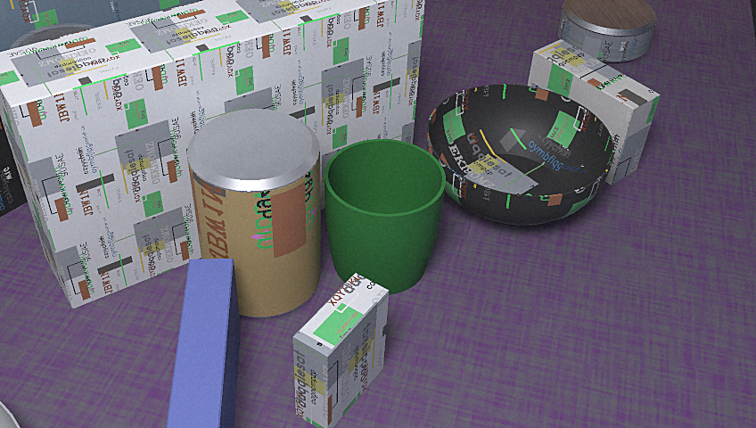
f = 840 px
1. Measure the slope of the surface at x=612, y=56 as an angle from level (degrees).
90
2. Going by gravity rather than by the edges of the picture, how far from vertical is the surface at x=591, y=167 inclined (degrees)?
33
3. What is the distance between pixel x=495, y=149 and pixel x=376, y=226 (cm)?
18.5
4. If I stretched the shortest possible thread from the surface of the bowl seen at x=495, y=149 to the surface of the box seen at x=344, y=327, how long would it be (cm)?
12.2
